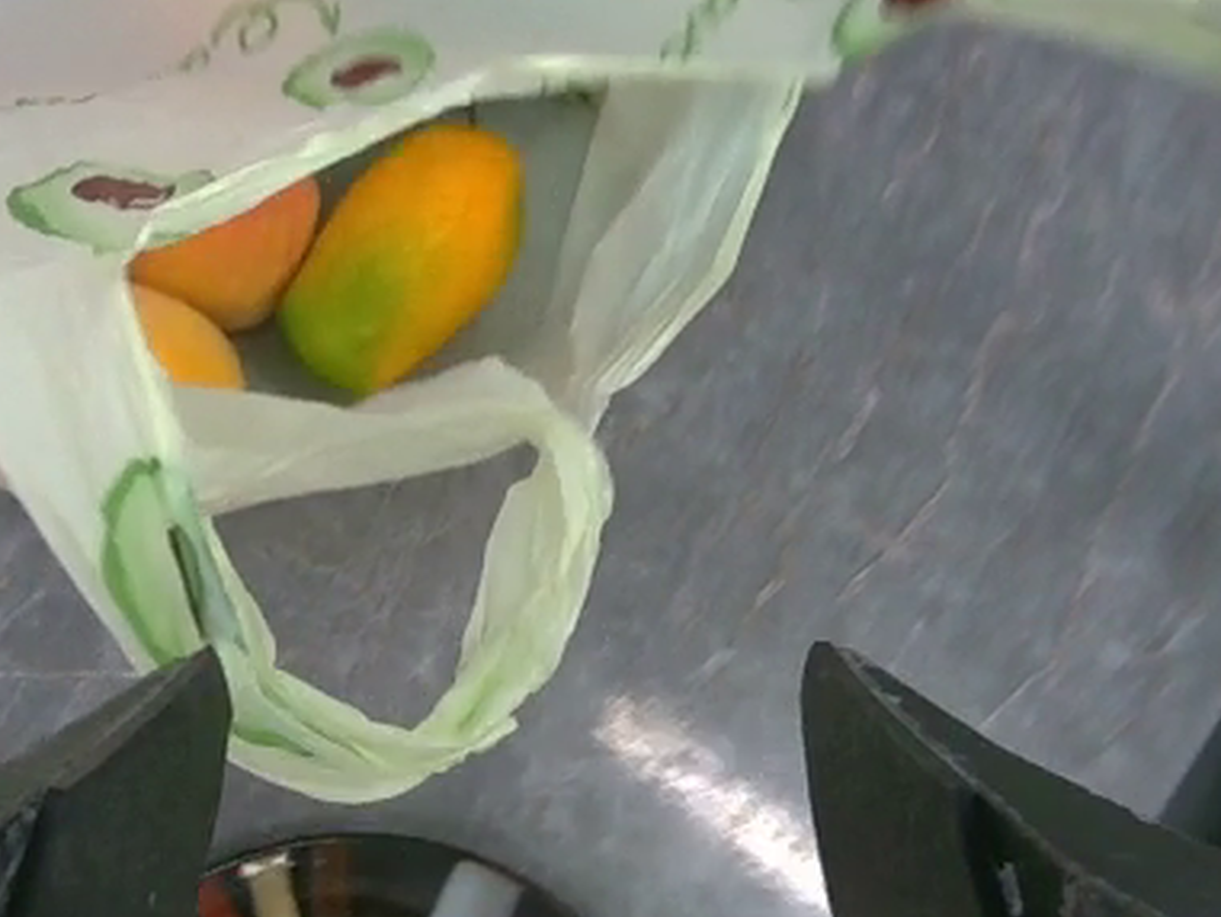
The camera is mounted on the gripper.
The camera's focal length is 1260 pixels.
Turning the camera which way, right or left, would fail to move the yellow-orange mango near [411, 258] toward the centre of the frame?
Right.

Measuring x from the photo's centre, increasing to the left, is the yellow-orange mango's horizontal error positive or negative?
Positive.

